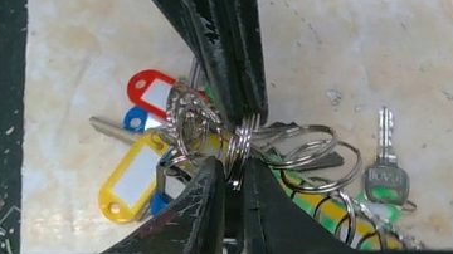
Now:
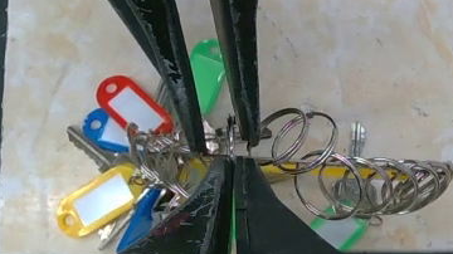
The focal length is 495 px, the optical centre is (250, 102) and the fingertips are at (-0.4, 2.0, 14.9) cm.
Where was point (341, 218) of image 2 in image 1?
[373, 204]
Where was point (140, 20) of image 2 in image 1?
out of view
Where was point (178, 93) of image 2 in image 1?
[215, 55]
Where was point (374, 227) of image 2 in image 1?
[408, 213]
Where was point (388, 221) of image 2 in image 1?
[421, 207]
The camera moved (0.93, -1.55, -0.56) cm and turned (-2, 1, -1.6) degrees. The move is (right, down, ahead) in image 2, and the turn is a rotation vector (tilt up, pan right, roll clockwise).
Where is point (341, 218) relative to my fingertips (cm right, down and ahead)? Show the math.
Same point in image 1: (373, 204)
Lens distortion: small
Corrected for the turn = (373, 204) rotated by (2, -1, 1.6) degrees = (360, 189)
Disparity in y = 189 - 218 = -29 px
Pixels from centre = 189 - 102 = 87 px
Depth = (focal length * move down - pixels from centre * move ahead) / disparity = (495 * (-1.55) - 87 * (-0.56)) / (-29) = (-767.25 - (-48.72)) / (-29) = -718.53 / (-29) = 24.8 cm
Right of the camera = (x - centre x) * depth / focal length = (341 - 250) * 24.8 / 495 = 4.6 cm
Down from the camera = (y - centre y) * depth / focal length = (218 - 102) * 24.8 / 495 = 5.8 cm
From the fingertips = (right, down, depth) - fingertips = (4.6, 5.8, 24.8) - (-0.4, 2.0, 14.9) = (5.0, 3.8, 9.9) cm
Is that point where the fingertips would close? no
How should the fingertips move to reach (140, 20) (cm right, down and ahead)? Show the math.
Same point in image 1: out of view, so can't triangulate
Depth ~ 13.0 cm
Right of the camera = (x - centre x) * depth / focal length = (140 - 250) * 13.0 / 495 = -2.9 cm
Down from the camera = (y - centre y) * depth / focal length = (20 - 102) * 13.0 / 495 = -2.2 cm
From the fingertips = (right, down, depth) - fingertips = (-2.9, -2.2, 13.0) - (-0.4, 2.0, 14.9) = (-2.5, -4.2, -1.9) cm
Is that point where the fingertips would close? no
